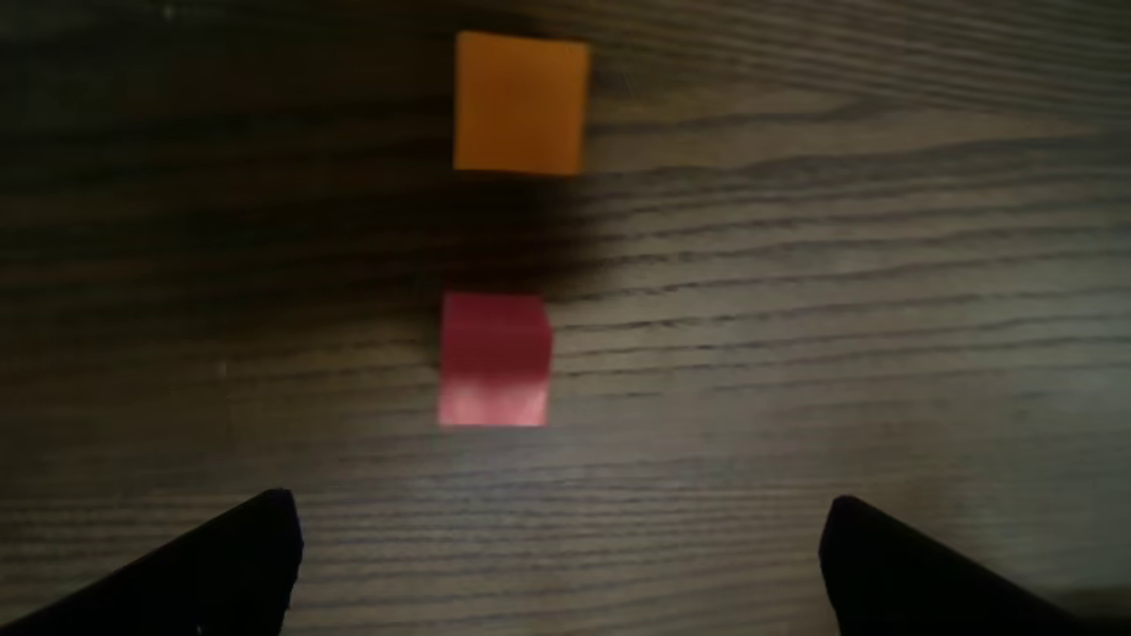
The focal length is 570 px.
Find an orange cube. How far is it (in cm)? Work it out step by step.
Pixel: (520, 73)
Edges: (515, 170), (524, 38)
Size in pixels = sqrt((524 - 515)^2 + (170 - 38)^2) = 132 px
Real size: about 2.5 cm
Depth = focal length * real size / size in pixels = 570 * 2.5 / 132 = 10.8 cm
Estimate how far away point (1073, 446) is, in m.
0.208
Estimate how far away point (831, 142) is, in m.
0.155
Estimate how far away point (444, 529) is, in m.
0.176
